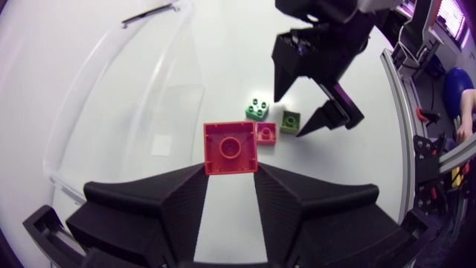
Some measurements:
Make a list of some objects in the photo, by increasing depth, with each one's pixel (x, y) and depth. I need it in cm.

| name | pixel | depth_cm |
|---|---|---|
| green toy block | [290, 120] | 26.9 |
| green toy block | [257, 110] | 27.8 |
| clear plastic container | [130, 112] | 34.8 |

